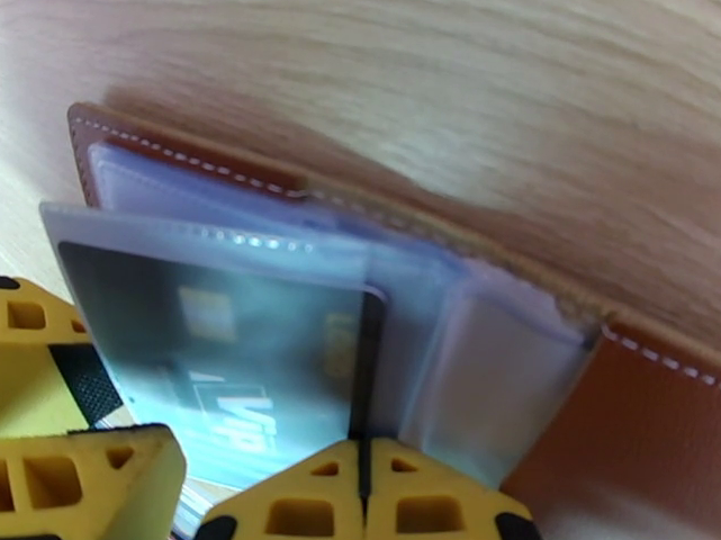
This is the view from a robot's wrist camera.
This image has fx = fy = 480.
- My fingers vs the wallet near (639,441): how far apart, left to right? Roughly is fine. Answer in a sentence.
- Measured left/right from the fingertips, the wallet near (639,441) sits 4 cm to the right.
